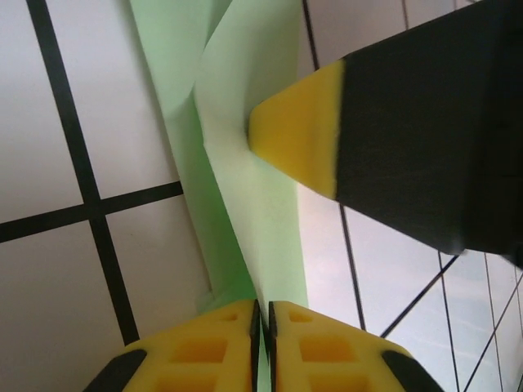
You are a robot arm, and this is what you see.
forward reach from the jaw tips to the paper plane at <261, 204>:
3 cm.
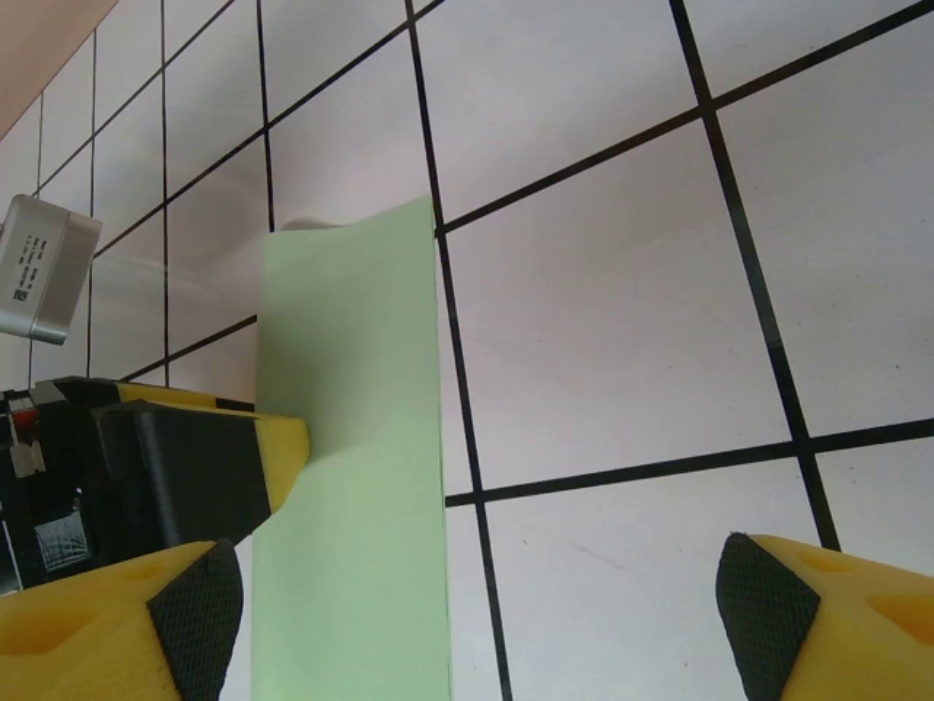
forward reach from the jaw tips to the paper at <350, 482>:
12 cm.
